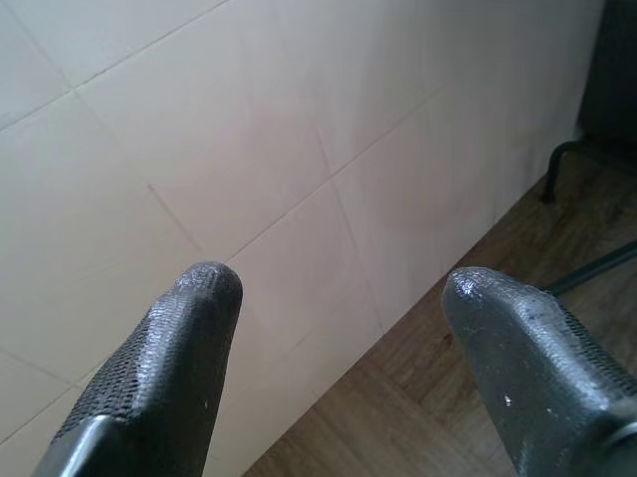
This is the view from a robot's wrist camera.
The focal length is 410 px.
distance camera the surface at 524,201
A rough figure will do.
It's about 1.00 metres away.
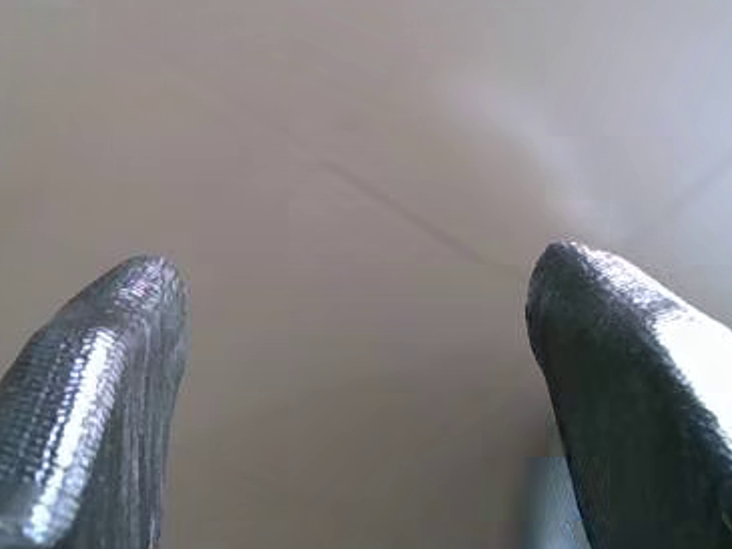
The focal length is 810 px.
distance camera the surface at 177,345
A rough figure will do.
It's about 0.10 metres away.
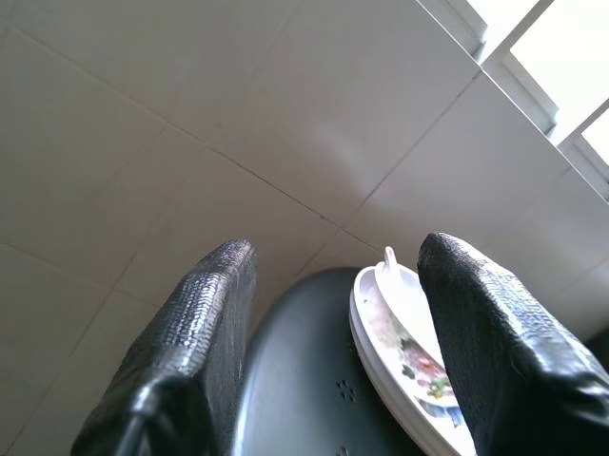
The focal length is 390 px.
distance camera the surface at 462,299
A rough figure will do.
It's about 0.07 metres away.
